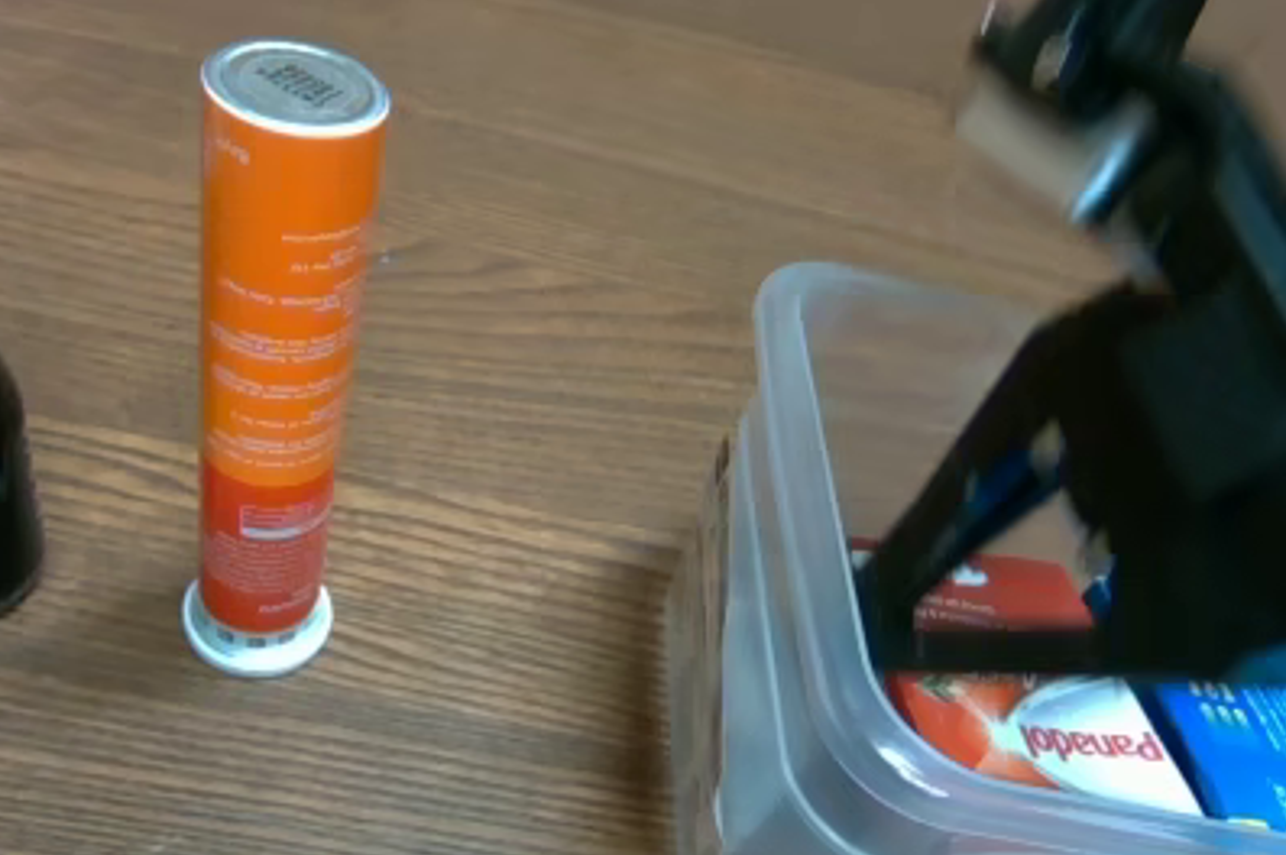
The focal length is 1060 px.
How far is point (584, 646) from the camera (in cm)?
27.3
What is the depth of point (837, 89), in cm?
54.3
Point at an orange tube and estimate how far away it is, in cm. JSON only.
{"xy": [293, 98], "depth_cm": 15.2}
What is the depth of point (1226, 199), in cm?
14.0
